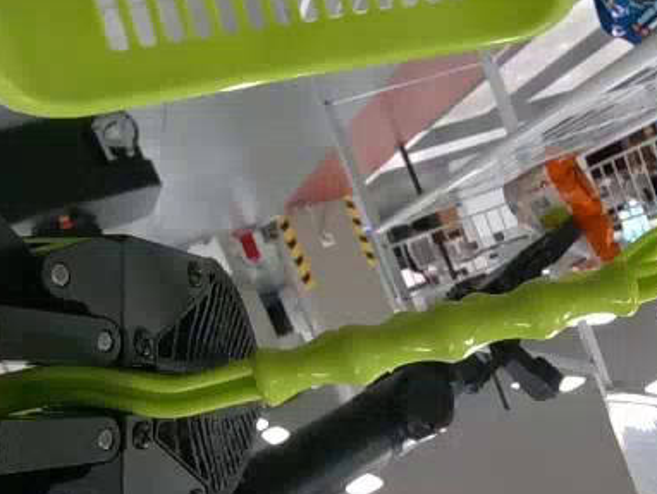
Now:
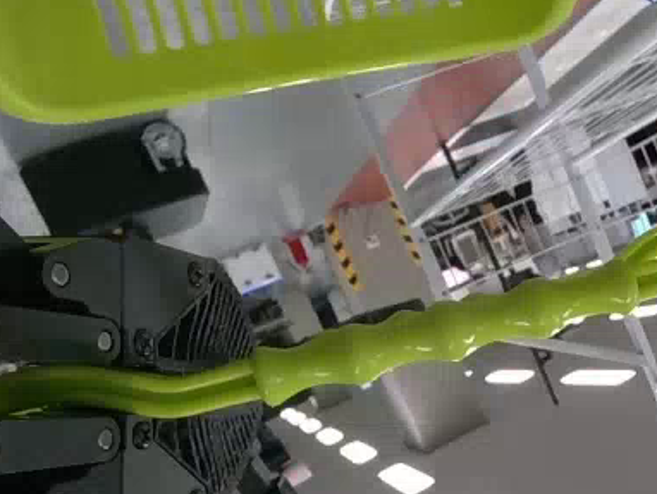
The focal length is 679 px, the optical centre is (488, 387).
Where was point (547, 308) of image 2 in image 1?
moved
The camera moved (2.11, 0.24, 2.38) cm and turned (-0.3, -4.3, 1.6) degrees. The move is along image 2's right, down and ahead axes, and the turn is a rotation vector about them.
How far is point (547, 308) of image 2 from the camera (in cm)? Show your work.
Same point in image 1: it moved, so can't triangulate
Depth ~ 14.0 cm
